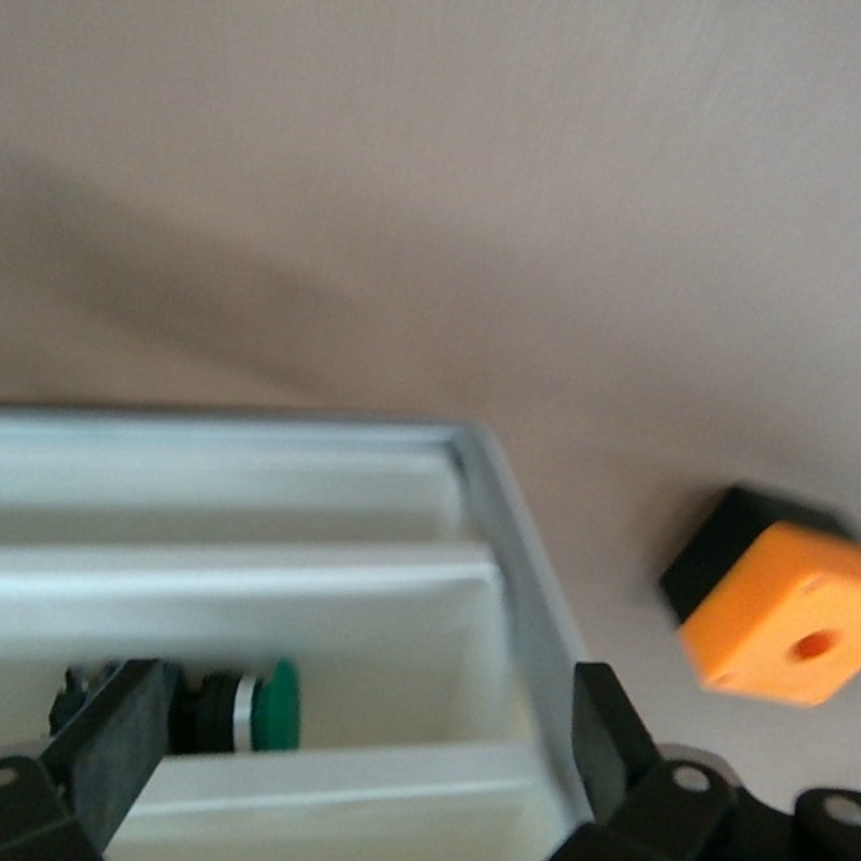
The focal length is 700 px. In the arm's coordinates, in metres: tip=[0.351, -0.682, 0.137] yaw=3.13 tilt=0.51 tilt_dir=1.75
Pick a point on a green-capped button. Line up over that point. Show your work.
Green-capped button: pixel (237, 704)
Where the gripper would land: (348, 392)
Offset right in the picture ≈ -0.043 m
Offset up in the picture ≈ -0.054 m
Picture right, in the arm's axes = (cos(yaw), sin(yaw)) = (cos(3.13), sin(3.13)) = (-1.000, 0.012)
Picture up, in the arm's axes = (-sin(yaw), cos(yaw)) = (-0.012, -1.000)
Move = offset right · picture right + offset up · picture up = -0.043 · (-1.000, 0.012) + (-0.054) · (-0.012, -1.000) = (0.044, 0.053) m
Goal = tip + move = (0.351, -0.682) + (0.044, 0.053) = (0.395, -0.629) m
Length of the move = √(0.044² + 0.053²) = 0.069 m
Lined up already (within 0.02 m)? 0.069 ≥ 0.02, so no
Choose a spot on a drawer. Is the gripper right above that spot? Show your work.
Drawer: pixel (372, 790)
Where the gripper would land: (348, 392)
Offset right in the picture ≈ -0.001 m
Offset up in the picture ≈ -0.021 m
Picture right, in the arm's axes = (cos(yaw), sin(yaw)) = (cos(3.13), sin(3.13)) = (-1.000, 0.012)
Picture up, in the arm's axes = (-sin(yaw), cos(yaw)) = (-0.012, -1.000)
Move = offset right · picture right + offset up · picture up = -0.001 · (-1.000, 0.012) + (-0.021) · (-0.012, -1.000) = (0.001, 0.021) m
Goal = tip + move = (0.351, -0.682) + (0.001, 0.021) = (0.352, -0.661) m
Length of the move = √(0.001² + 0.021²) = 0.021 m
Lined up (within 0.02 m)? 0.021 ≥ 0.02, so no
